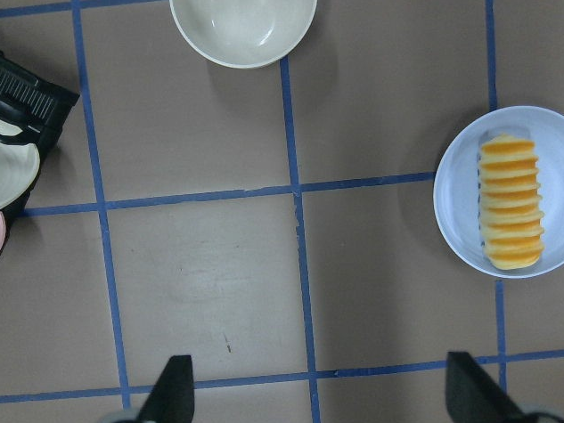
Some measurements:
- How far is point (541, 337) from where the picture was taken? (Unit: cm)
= 51.8
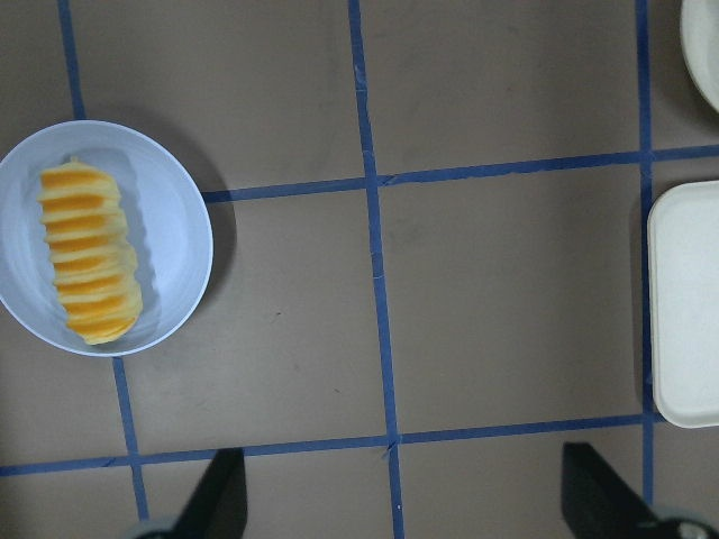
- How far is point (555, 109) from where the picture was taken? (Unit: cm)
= 44.5
